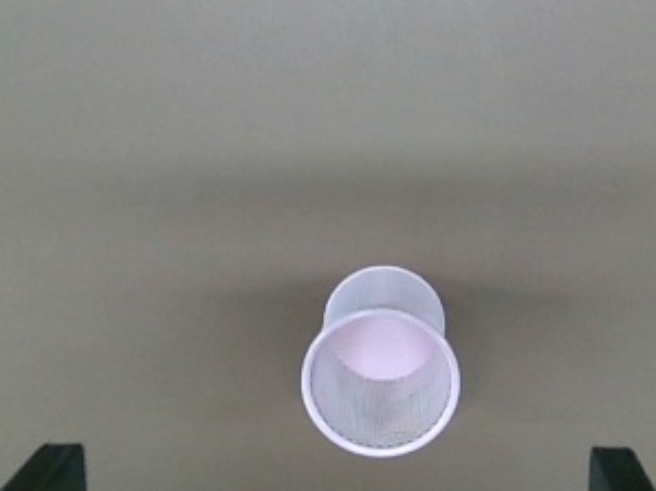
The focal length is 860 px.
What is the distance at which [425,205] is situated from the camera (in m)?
0.562

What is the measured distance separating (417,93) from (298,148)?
0.085 metres

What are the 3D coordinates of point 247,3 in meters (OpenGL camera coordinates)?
(-0.051, 0.153, -0.532)

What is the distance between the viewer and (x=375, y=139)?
55.1cm

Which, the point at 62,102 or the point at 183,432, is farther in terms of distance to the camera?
the point at 183,432

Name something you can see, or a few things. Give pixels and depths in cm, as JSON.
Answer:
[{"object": "pink cup", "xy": [381, 377], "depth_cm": 58.7}]

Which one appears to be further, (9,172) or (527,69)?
(9,172)

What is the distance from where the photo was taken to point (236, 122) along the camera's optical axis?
55.6 cm

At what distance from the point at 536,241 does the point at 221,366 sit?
23.2cm

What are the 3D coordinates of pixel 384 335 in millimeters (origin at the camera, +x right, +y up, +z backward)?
(38, -59, -577)

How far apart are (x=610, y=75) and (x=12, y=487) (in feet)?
1.542

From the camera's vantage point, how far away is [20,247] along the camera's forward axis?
0.595 meters

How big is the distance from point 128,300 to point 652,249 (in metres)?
0.355

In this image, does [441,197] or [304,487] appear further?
[304,487]

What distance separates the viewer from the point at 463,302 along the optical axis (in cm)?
57.9

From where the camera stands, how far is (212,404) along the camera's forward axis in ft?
2.026

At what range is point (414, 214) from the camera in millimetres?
564

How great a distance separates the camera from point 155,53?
54.7 centimetres
